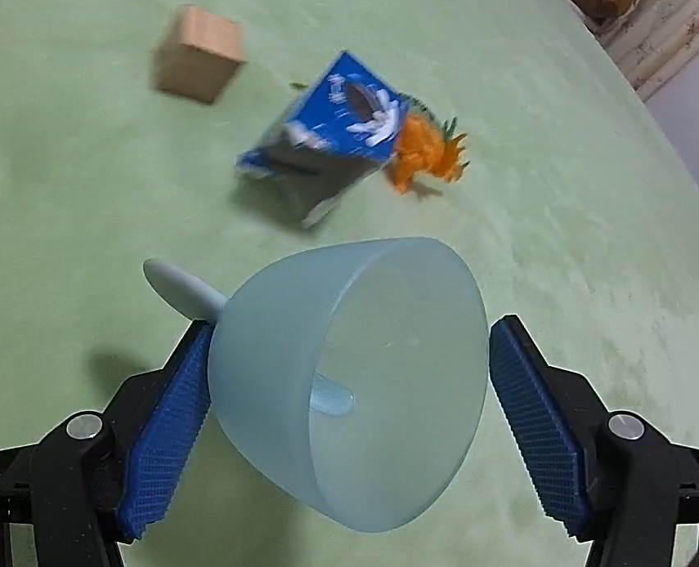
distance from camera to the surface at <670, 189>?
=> Depth: 908 millimetres.
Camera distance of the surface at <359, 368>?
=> About 125 millimetres from the camera.
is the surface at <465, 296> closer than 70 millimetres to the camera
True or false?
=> false
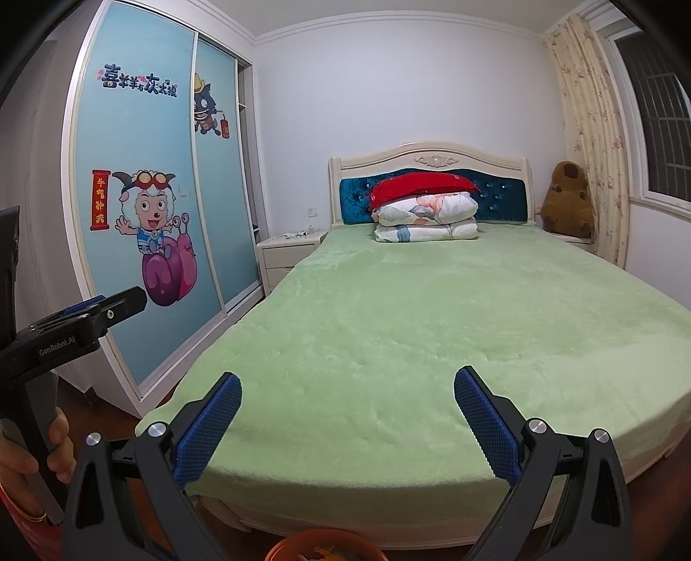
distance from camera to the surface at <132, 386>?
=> Depth: 890 millimetres.
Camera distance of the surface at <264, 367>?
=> About 504 millimetres from the camera.
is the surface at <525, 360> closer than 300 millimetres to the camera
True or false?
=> false
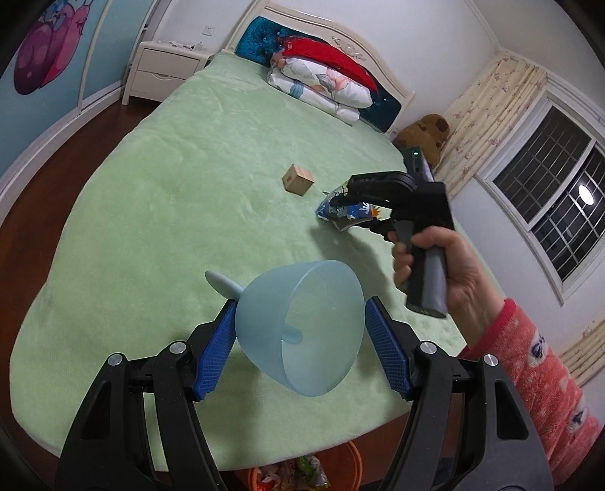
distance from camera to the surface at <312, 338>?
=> Depth: 116 millimetres.
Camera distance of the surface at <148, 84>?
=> About 1023 millimetres from the camera.
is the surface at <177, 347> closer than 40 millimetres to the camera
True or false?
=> false
